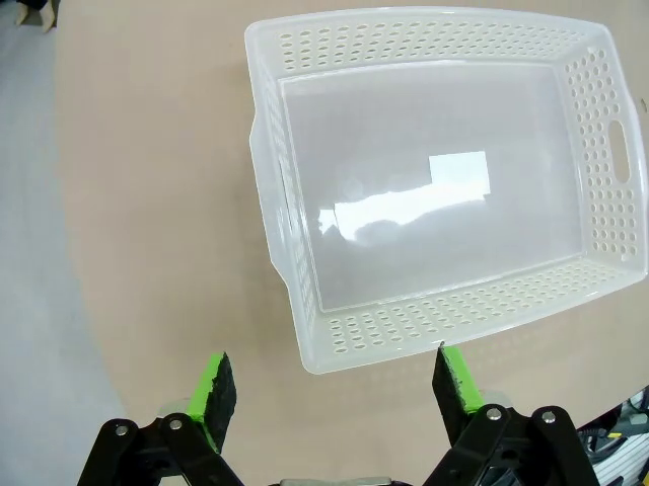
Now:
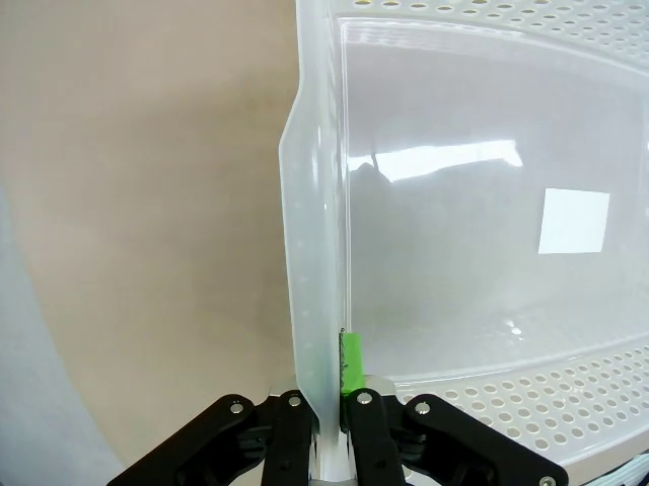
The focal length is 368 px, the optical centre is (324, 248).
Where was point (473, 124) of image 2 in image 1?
[373, 132]
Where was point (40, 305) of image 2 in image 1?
[82, 279]
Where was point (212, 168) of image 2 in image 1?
[215, 171]
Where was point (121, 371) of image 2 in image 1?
[143, 327]
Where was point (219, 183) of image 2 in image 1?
[220, 180]
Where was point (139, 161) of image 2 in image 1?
[168, 169]
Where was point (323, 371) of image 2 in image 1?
[279, 246]
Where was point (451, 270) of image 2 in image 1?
[372, 228]
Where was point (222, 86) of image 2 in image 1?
[221, 122]
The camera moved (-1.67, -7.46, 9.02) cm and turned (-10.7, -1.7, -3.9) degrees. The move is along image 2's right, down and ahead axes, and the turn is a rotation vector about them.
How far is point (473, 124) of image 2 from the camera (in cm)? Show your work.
Same point in image 1: (373, 132)
Lens distortion: too large to triangulate
Depth ≈ 15.4 cm
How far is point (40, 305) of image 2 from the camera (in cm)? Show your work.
Same point in image 1: (82, 279)
Lens distortion: too large to triangulate
Depth ≈ 18.5 cm
